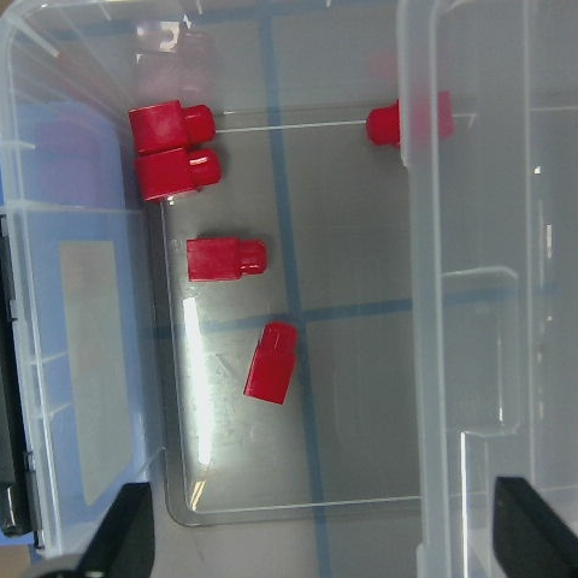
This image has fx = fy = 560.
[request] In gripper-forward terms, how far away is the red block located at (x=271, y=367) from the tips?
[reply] It's 24.6 centimeters.
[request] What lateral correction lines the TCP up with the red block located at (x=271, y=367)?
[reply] 1.8 centimeters left.
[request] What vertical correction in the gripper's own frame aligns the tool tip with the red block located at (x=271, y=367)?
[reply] The gripper should go 2.6 centimeters down.
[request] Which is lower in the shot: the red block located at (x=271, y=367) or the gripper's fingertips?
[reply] The gripper's fingertips are lower in the shot.
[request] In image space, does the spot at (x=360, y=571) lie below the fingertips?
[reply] Yes.
